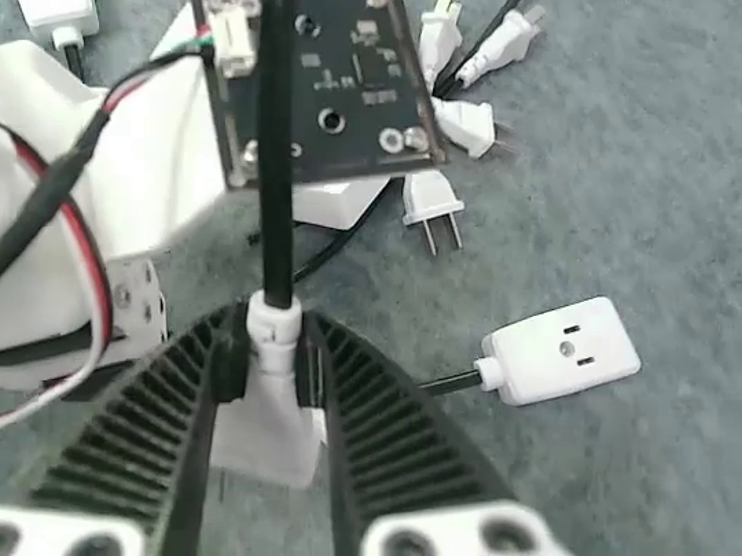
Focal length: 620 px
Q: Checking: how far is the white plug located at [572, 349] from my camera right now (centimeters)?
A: The camera is 22.8cm from the white plug located at [572, 349].
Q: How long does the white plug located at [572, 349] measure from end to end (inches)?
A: Estimated 2.2in.
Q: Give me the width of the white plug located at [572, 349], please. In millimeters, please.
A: 29mm wide.
